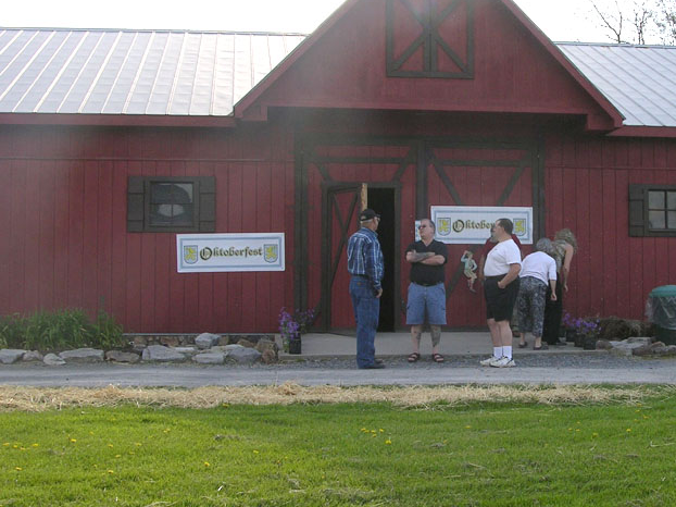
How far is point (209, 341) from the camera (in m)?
14.33
